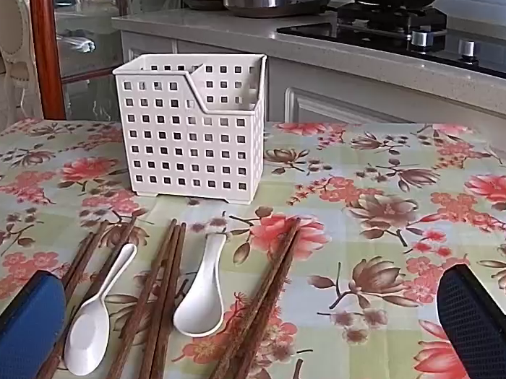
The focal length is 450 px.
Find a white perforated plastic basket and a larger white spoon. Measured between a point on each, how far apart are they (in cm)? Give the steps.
White perforated plastic basket: pixel (191, 110), depth ≈ 44.8 cm
Larger white spoon: pixel (87, 341), depth ≈ 28.0 cm
Offset across the image ≈ 18.4 cm
Depth offset = 44.8 − 28.0 = 16.8 cm
Distance = √(offset across the image² + depth offset²) = √(18.4² + 16.8²) = 24.9 cm
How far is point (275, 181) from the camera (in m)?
0.54
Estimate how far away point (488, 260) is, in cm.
37.7
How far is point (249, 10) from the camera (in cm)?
129.3
